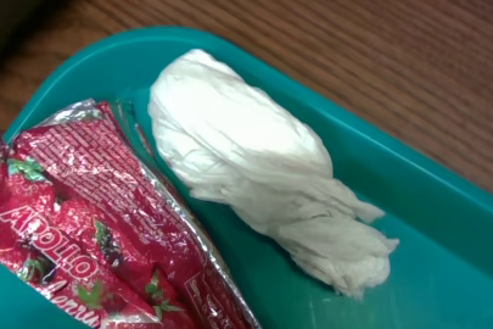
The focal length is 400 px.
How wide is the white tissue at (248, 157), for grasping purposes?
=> 32mm
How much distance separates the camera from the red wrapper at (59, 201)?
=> 121mm
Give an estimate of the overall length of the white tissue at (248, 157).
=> 84mm
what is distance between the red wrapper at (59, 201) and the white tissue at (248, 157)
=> 59mm
